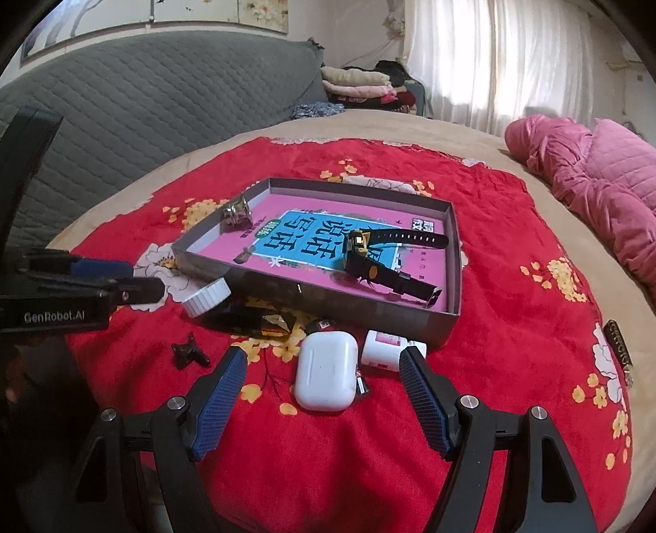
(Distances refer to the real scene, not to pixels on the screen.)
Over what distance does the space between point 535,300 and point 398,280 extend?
0.590ft

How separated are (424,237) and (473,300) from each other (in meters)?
0.096

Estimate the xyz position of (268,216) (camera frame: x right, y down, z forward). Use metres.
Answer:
(-0.086, -0.074, 0.366)

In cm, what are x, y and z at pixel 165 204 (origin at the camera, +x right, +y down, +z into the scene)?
(-30.5, -12.3, 41.0)

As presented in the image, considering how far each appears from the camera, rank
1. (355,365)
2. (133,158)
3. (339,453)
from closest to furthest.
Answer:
(339,453)
(355,365)
(133,158)

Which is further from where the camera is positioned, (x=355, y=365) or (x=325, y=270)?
(x=325, y=270)

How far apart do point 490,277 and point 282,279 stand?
0.750 ft

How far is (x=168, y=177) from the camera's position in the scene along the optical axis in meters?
0.576

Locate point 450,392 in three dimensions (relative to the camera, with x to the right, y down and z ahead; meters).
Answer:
(0.043, 0.044, 0.076)

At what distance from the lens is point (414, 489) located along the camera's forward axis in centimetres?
10.5

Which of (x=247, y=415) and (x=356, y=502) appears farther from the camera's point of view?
(x=247, y=415)

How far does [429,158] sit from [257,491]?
69.4 centimetres

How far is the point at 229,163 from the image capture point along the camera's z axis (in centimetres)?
59.2

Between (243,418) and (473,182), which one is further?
(473,182)

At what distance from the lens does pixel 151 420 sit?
2.20 inches

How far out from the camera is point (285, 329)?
205mm

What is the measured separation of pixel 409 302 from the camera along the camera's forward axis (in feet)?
0.734

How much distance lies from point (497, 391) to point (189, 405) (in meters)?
0.204

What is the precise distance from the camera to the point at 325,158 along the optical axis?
0.564m

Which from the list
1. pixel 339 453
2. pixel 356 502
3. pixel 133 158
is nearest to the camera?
pixel 356 502

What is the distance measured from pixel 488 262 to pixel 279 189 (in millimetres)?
339

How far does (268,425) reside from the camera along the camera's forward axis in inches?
5.70

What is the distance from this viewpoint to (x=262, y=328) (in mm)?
208
